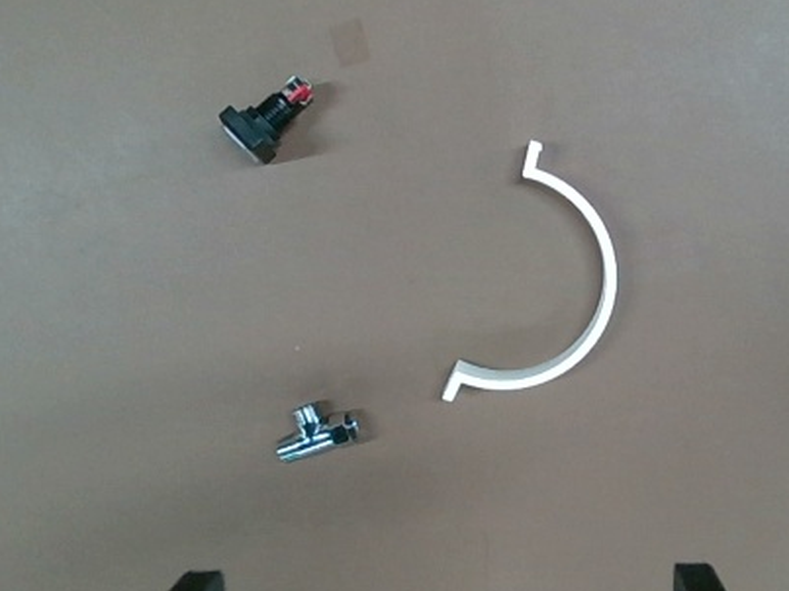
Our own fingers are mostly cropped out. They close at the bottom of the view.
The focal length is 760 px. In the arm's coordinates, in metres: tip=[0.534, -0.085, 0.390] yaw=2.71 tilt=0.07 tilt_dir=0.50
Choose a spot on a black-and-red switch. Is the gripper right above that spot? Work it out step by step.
Black-and-red switch: at (267, 122)
Spot straight below the gripper: (511, 304)
Offset right in the image ≈ -0.161 m
Offset up in the image ≈ 0.133 m
Image right, in the arm's axes = (cos(yaw), sin(yaw)) = (cos(2.71), sin(2.71)) = (-0.908, 0.418)
Image up, in the arm's axes = (-sin(yaw), cos(yaw)) = (-0.418, -0.908)
Move = offset right * image right + offset up * image up = -0.161 * (-0.908, 0.418) + 0.133 * (-0.418, -0.908) = (0.091, -0.188) m
Target = tip + move = (0.534, -0.085) + (0.091, -0.188) = (0.625, -0.273) m
Length of the move = sqrt(0.091^2 + (-0.188)^2) = 0.209 m
Lined up (within 0.02 m)? 0.209 >= 0.02, so no
